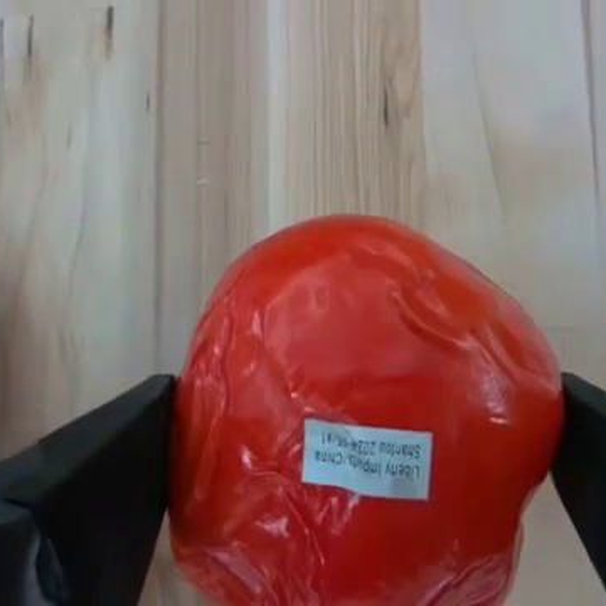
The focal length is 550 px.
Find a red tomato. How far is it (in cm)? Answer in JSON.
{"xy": [359, 335], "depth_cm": 8.6}
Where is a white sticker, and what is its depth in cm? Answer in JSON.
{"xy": [362, 460], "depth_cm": 8.3}
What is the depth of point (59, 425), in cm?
15.5
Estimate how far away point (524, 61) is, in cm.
14.8
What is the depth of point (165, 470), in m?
0.095
